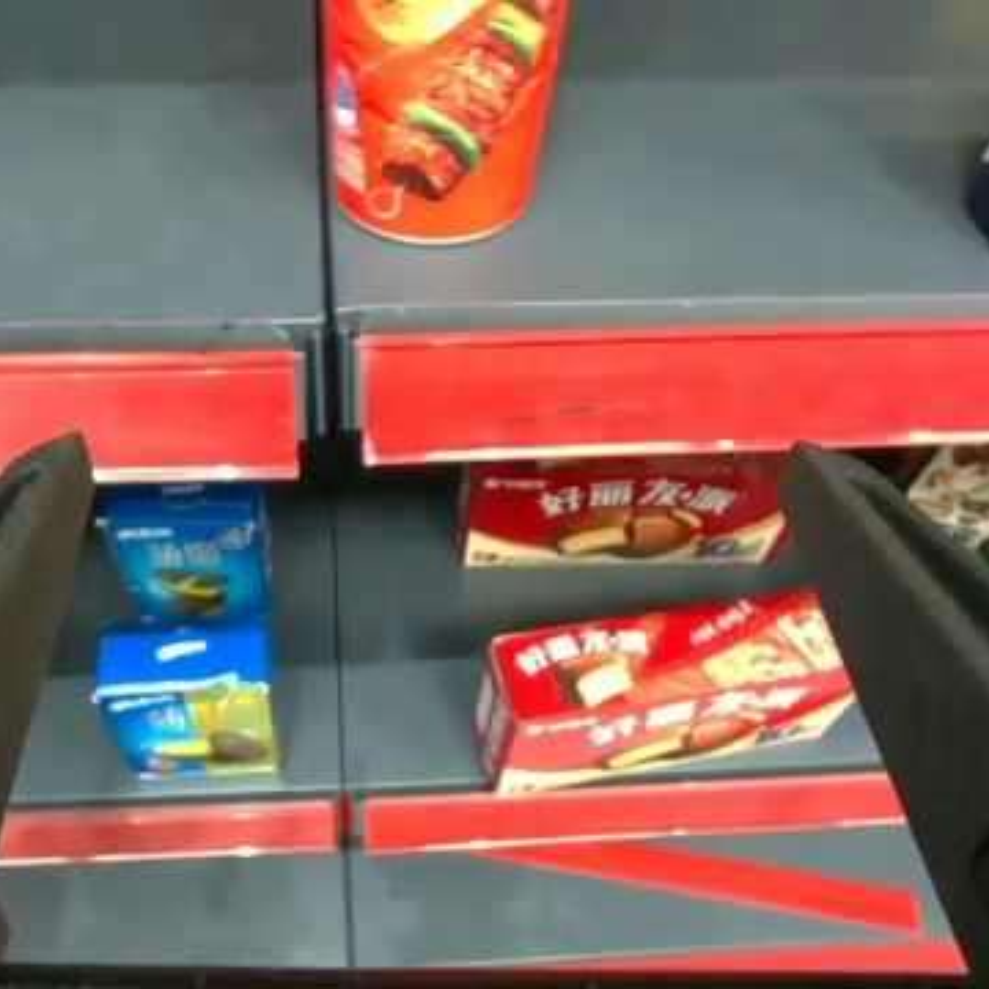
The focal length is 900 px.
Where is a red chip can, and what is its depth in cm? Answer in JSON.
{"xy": [440, 67], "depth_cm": 25.8}
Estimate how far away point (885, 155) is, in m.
0.342
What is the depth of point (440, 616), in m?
0.705
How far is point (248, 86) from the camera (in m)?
0.364
